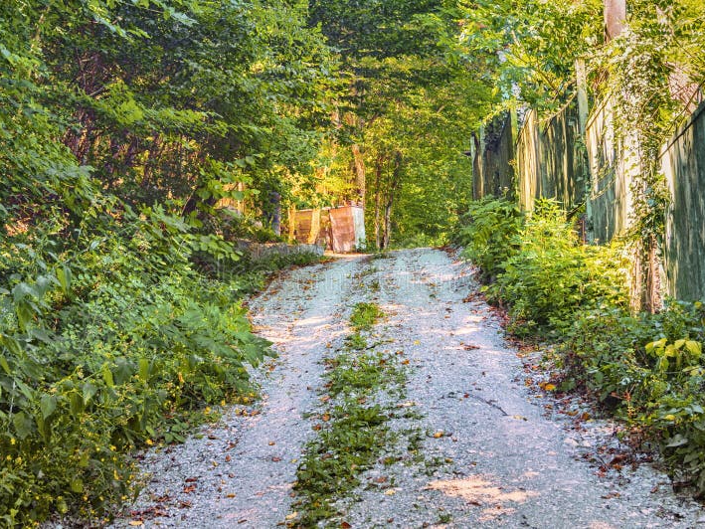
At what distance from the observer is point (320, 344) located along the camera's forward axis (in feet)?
31.8

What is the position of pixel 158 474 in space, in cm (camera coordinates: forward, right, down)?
(554, -156, 169)

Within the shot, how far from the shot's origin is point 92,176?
37.6ft

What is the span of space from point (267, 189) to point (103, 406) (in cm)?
1038

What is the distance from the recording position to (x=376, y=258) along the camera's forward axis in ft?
62.9

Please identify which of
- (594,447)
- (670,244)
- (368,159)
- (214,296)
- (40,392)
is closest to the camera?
(40,392)

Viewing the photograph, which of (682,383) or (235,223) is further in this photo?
(235,223)

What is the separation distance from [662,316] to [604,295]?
6.45 feet

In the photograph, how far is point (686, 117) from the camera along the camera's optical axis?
5940 millimetres

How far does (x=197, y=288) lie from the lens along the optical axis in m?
9.00

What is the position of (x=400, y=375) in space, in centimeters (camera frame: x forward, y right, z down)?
(751, 52, 121)

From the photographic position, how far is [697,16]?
7163 millimetres

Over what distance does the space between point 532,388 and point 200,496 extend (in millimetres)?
3490

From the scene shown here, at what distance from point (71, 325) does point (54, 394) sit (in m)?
1.06

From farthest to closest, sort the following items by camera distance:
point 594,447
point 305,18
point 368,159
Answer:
point 368,159 > point 305,18 > point 594,447

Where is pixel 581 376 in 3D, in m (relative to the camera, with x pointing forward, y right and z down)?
(6.43, 2.13, 1.04)

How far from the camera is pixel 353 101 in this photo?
19.8 metres

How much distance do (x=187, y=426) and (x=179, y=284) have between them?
5.87 feet

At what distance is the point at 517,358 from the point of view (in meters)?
8.10

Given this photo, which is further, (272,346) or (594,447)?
(272,346)

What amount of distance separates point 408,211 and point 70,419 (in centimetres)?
2978

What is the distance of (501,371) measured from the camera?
24.9ft

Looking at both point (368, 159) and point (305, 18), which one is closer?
point (305, 18)
